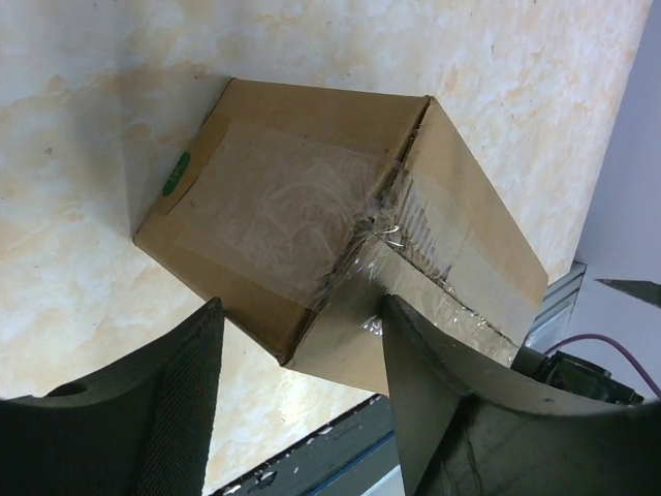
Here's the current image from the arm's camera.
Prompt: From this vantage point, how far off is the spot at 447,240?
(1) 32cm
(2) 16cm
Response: (2)

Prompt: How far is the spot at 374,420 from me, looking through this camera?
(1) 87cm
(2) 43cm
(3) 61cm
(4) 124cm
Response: (2)

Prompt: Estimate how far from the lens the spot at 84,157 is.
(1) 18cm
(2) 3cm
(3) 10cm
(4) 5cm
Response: (1)

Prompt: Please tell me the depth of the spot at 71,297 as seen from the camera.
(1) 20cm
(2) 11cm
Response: (1)

